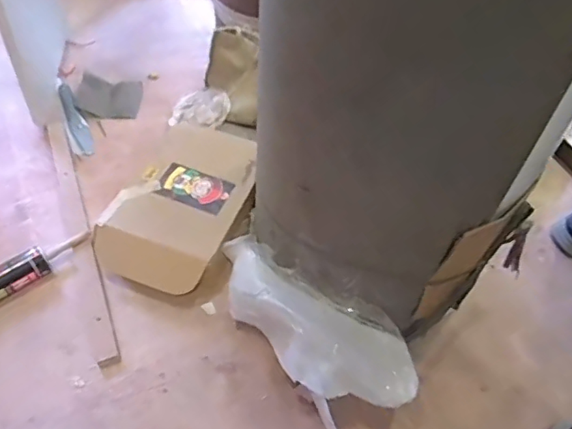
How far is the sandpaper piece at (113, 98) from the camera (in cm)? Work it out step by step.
Endpoints: (75, 92), (140, 104)
Physical size ≈ 14.3 cm
Apparent size = sqrt((140 - 75)^2 + (104 - 92)^2) = 66 px
Focal length ≈ 530 px
Depth = focal length * physical size / apparent size = 530 * 14.3 / 66 = 114.8 cm
